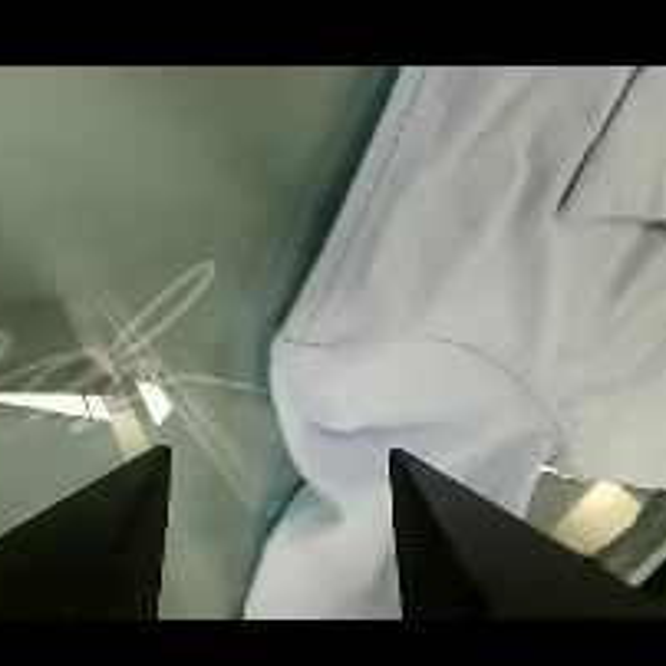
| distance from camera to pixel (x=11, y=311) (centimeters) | 15 |
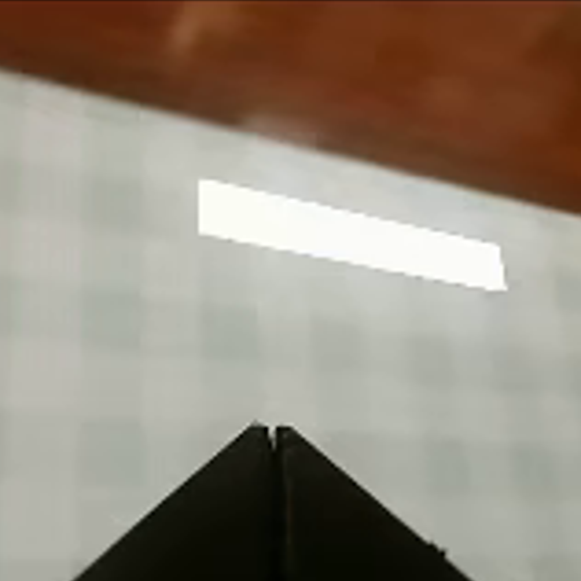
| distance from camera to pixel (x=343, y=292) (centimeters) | 61 |
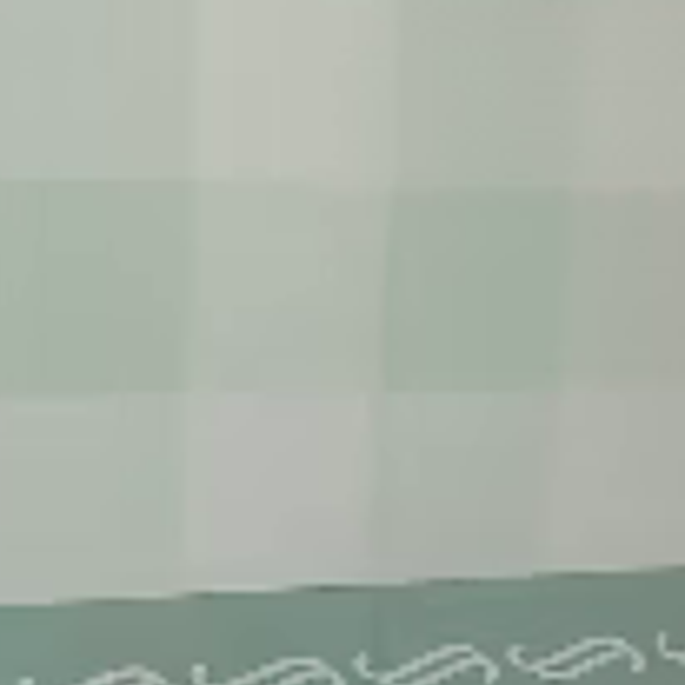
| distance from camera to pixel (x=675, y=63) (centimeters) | 34 |
